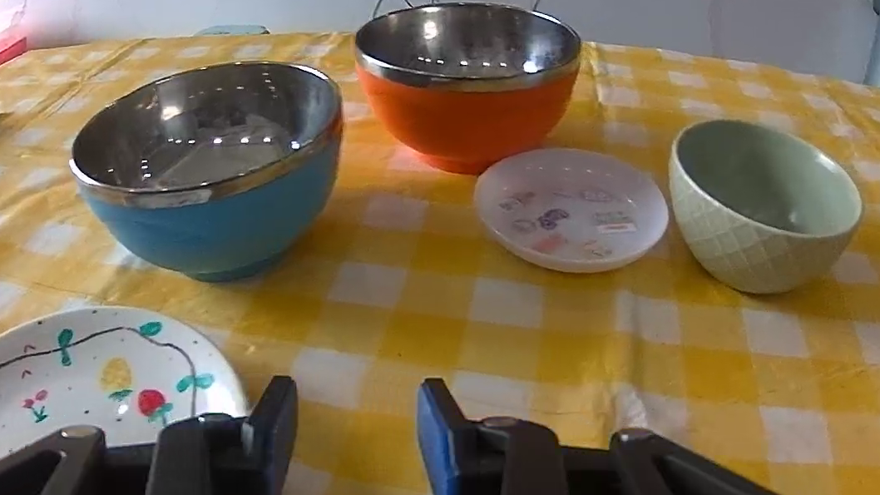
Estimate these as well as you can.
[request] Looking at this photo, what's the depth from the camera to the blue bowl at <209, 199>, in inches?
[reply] 9.3
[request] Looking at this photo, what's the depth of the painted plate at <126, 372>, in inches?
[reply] 9.3
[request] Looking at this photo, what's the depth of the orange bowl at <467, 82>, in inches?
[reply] 11.5
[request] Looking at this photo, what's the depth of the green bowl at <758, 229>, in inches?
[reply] 8.4
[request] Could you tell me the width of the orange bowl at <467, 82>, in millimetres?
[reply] 112
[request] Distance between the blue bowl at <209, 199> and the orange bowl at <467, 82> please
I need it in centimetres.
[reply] 13.8
